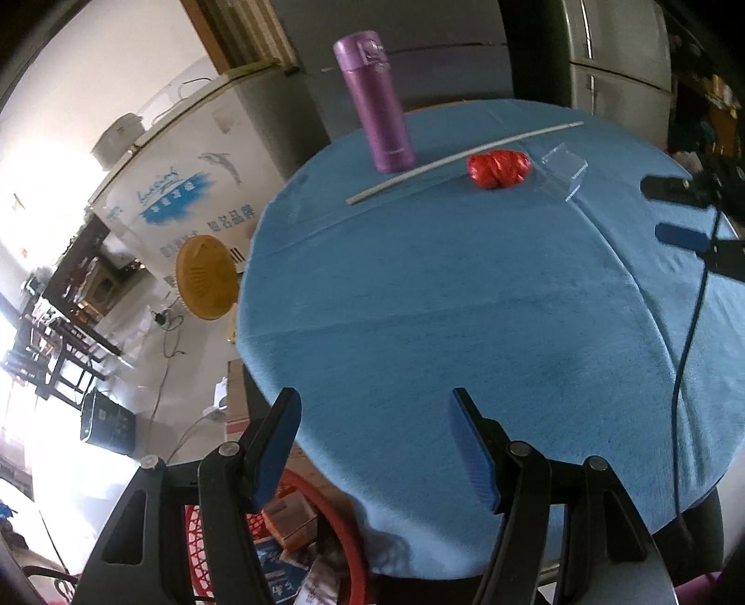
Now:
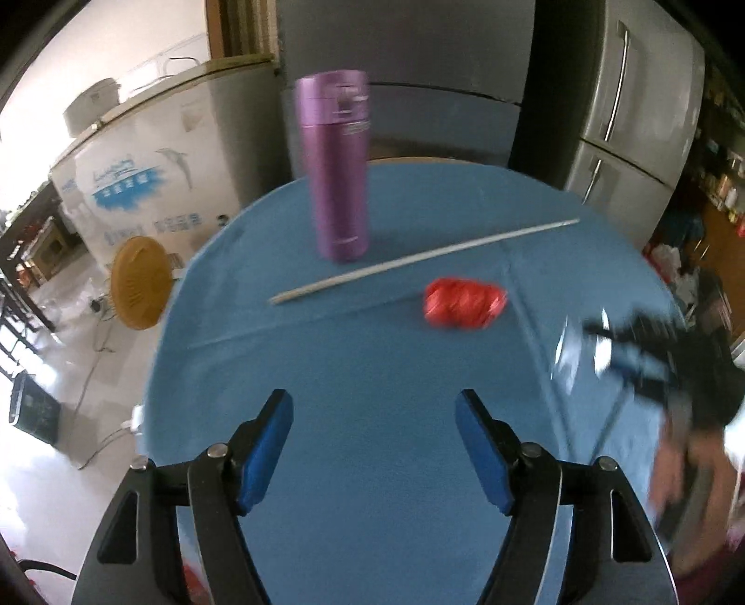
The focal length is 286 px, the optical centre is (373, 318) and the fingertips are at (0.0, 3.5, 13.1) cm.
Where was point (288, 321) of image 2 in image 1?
[363, 210]
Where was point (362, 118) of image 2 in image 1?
[385, 61]
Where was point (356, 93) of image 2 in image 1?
[376, 44]
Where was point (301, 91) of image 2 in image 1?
[337, 51]
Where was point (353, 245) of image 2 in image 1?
[402, 156]
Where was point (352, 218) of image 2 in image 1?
[396, 134]
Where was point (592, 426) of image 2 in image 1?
[637, 244]
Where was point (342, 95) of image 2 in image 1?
[367, 46]
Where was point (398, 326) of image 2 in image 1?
[453, 193]
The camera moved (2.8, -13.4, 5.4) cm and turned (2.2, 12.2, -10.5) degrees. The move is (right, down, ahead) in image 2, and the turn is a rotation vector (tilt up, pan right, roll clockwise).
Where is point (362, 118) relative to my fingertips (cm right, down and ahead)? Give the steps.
In image 1: (385, 61)
Lens distortion: too large to triangulate
Depth by eye ≈ 21.0 cm
Right of the camera ≈ -1.0 cm
Down from the camera ≈ -18.0 cm
Offset = (right, down, depth) - fingertips = (-1.0, -18.0, 21.0) - (0.0, 3.5, 13.1) = (-1.0, -21.5, 7.9) cm
Would closing now pinch that exact spot? no
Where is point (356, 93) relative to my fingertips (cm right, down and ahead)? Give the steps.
In image 1: (376, 44)
Lens distortion: too large to triangulate
Depth by eye ≈ 18.6 cm
Right of the camera ≈ -1.5 cm
Down from the camera ≈ -19.1 cm
Offset = (right, down, depth) - fingertips = (-1.5, -19.1, 18.6) - (0.0, 3.5, 13.1) = (-1.5, -22.6, 5.5) cm
Would closing now pinch that exact spot? no
